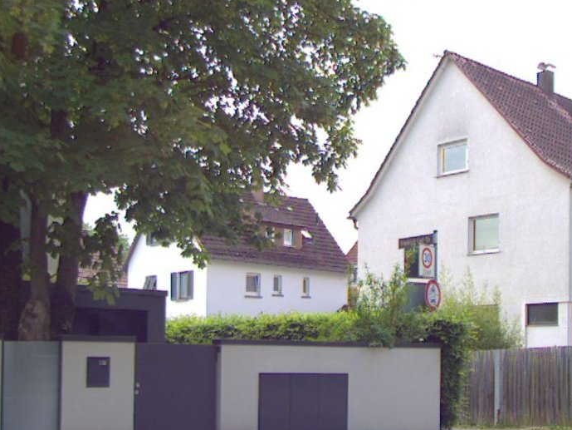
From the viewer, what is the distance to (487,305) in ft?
69.9

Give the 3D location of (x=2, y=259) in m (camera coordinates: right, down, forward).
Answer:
(-4.12, 0.62, 11.79)

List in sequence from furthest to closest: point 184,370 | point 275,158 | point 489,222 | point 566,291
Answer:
point 489,222 > point 566,291 > point 275,158 > point 184,370

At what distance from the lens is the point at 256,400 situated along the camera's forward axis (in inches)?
496

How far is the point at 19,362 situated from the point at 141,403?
1839mm

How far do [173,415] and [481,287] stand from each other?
15809 millimetres

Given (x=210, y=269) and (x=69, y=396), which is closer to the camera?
(x=69, y=396)

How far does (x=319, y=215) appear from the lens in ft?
148

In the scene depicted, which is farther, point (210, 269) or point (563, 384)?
point (210, 269)

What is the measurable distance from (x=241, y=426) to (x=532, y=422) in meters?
9.30

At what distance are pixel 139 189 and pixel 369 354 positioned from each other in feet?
16.5

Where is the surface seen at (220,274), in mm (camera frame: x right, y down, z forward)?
(-3045, 2662, 37824)

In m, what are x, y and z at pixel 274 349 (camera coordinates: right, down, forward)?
(-0.18, 2.05, 12.80)

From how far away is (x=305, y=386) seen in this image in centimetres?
1303

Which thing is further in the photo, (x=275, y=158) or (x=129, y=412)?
(x=275, y=158)

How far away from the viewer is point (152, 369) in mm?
11805

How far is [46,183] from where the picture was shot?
892 cm

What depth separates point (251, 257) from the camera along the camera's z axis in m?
39.1

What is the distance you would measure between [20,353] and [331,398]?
5.03 metres

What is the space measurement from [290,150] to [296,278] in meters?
28.5

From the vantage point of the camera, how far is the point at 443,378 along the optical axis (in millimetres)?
14709

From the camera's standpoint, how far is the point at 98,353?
1130 cm

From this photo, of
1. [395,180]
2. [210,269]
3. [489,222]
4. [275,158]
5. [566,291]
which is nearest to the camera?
[275,158]
